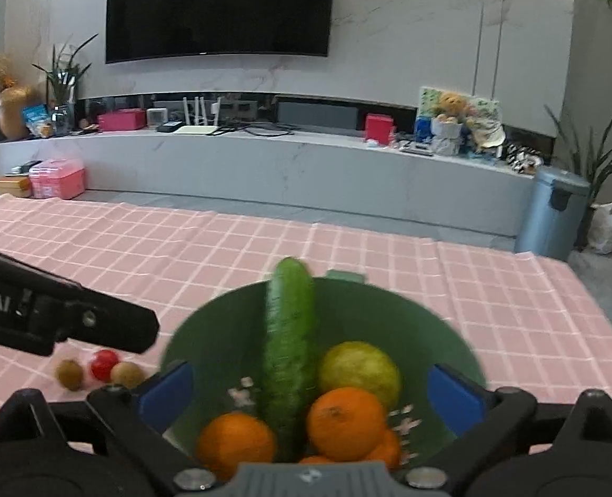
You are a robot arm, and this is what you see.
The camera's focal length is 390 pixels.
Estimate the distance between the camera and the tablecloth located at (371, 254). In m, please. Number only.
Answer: 0.51
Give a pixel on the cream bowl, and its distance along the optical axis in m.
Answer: not in view
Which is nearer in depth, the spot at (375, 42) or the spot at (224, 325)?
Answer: spot at (224, 325)
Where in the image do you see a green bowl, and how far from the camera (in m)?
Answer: (444, 338), 0.25 m
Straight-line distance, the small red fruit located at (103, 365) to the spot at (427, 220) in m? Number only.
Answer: 1.60
